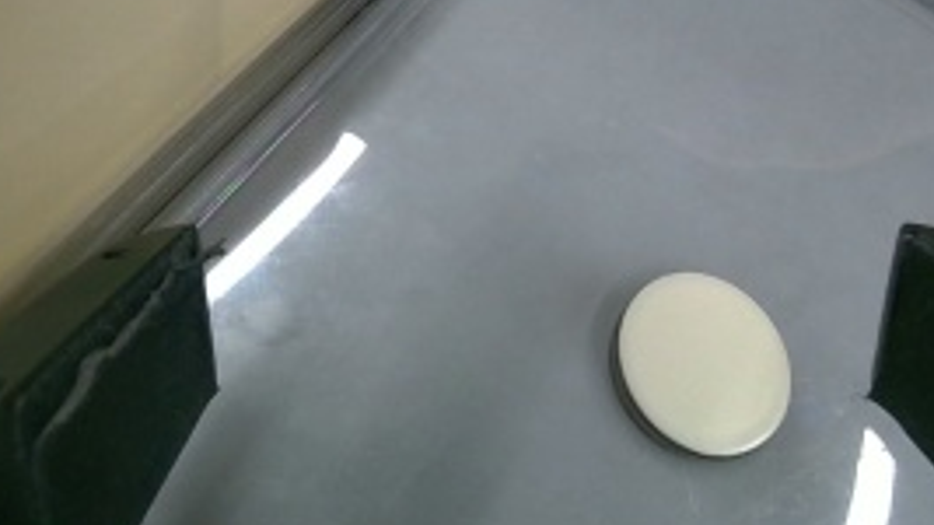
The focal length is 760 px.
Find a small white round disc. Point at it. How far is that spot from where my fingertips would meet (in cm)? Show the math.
Where the fingertips would meet: at (530, 261), depth ≈ 11.4 cm
Small white round disc: at (704, 358), depth ≈ 14.3 cm
Ahead = object depth − fingertip depth = 14.3 − 11.4 = 2.9 cm
Right of the fingertips ≈ 3.6 cm
Down from the fingertips ≈ 2.0 cm
Distance = √(ahead² + right² + down²) = √(2.9² + 3.6² + 2.0²) = 5.0 cm
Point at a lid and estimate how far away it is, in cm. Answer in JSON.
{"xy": [638, 78], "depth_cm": 17.6}
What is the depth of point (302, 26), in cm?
15.9
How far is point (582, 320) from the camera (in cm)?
14.5
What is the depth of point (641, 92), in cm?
17.5
